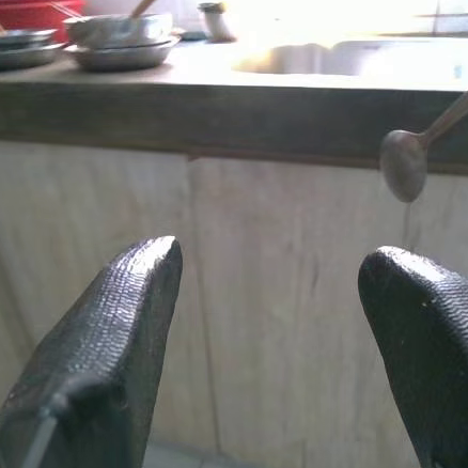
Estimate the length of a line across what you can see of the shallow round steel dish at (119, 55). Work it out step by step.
True size: about 12.9 cm
Opposite edges: (74, 59), (168, 52)
Apparent size = sqrt((168 - 74)^2 + (59 - 52)^2) = 94 px
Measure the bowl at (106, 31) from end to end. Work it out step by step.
True size: about 13.8 cm
Opposite edges: (68, 32), (170, 30)
Apparent size = sqrt((170 - 68)^2 + (32 - 30)^2) = 102 px
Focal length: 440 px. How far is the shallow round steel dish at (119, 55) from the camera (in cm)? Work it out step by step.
Depth = focal length * true size / apparent size = 440 * 12.9 / 94 = 60.4 cm
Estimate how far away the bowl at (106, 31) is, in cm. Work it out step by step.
Depth = focal length * true size / apparent size = 440 * 13.8 / 102 = 59.5 cm
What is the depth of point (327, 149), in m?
0.480
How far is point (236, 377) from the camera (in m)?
0.749
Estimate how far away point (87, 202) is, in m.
0.656
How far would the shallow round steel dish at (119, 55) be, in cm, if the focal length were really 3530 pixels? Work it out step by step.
Depth = focal length * true size / apparent size = 3530 * 12.9 / 94 = 484.4 cm
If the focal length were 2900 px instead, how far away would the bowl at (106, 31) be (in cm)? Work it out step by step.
Depth = focal length * true size / apparent size = 2900 * 13.8 / 102 = 392.4 cm
